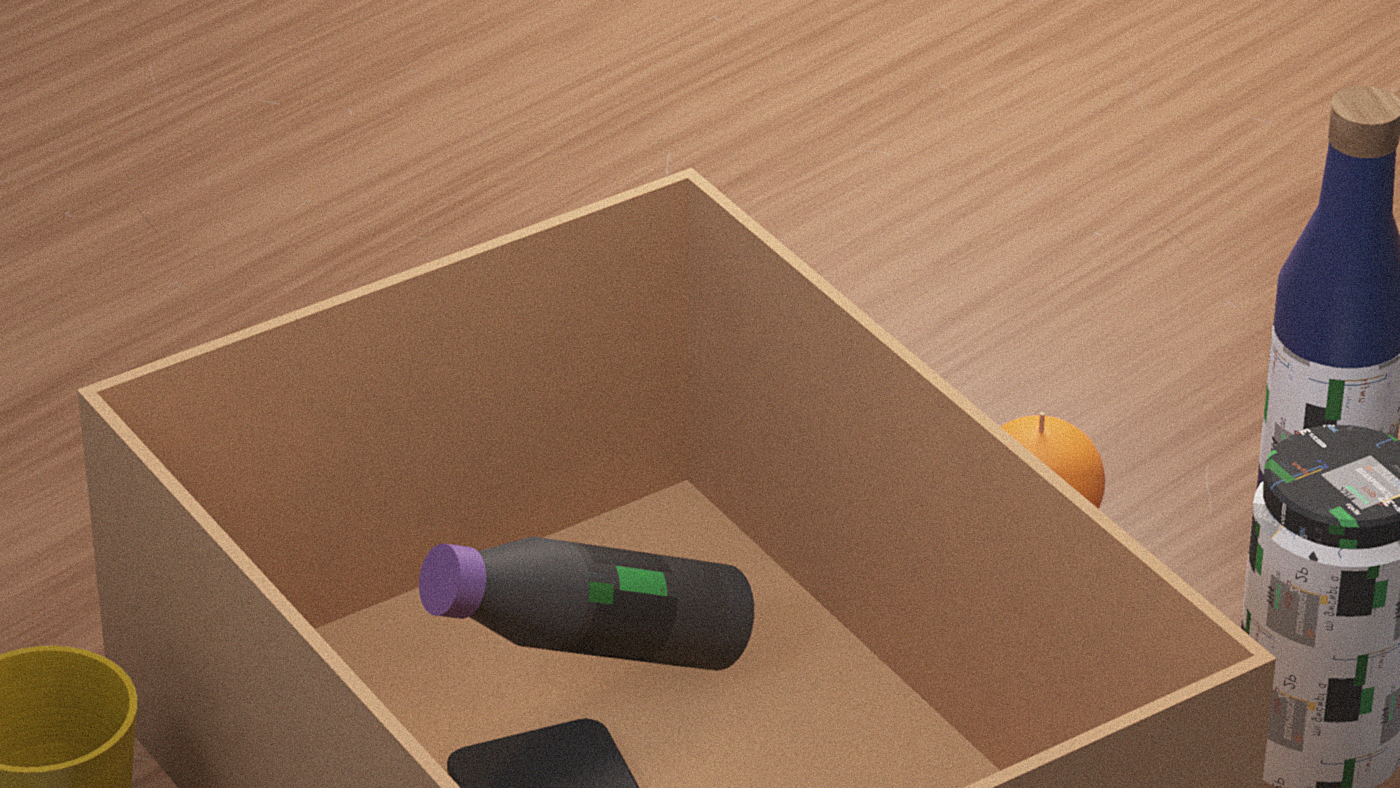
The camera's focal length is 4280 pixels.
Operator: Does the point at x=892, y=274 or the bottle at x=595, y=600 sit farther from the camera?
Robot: The point at x=892, y=274
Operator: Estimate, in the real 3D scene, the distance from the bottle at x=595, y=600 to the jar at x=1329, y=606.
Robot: 1.0 feet
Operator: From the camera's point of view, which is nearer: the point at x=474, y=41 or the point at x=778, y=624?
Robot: The point at x=778, y=624
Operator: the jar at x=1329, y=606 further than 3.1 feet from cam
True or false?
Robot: True
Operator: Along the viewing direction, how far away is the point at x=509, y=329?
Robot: 6.1 feet
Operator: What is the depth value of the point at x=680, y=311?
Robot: 6.3 feet
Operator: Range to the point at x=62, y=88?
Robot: 7.4 feet
